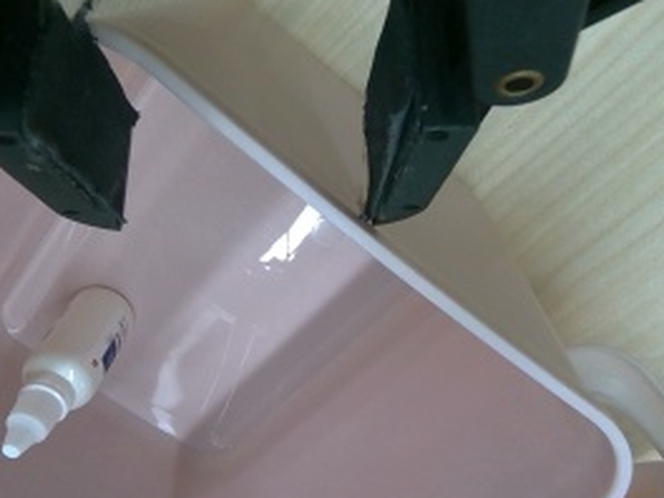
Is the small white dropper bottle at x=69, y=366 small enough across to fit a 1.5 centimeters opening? no
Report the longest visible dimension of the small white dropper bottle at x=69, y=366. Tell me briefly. Somewhere around 8.3 centimeters.
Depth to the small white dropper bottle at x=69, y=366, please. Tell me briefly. Roughly 21.8 centimeters from the viewpoint.
